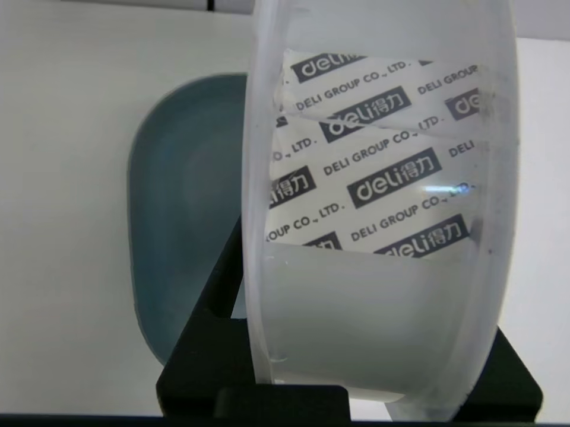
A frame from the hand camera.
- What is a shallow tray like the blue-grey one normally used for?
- Holding or carrying small items
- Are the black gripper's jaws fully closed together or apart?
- They are apart, with the translucent ring-shaped object between them.
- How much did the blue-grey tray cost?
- I can't tell the tray's price from the photo.
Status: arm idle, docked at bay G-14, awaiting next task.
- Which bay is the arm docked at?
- Bay G-14
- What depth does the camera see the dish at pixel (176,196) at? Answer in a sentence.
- The dish at pixel (176,196) sits about 17.8 cm away.
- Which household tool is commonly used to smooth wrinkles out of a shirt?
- An iron
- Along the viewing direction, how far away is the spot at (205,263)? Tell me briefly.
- Maybe 18.1 cm.
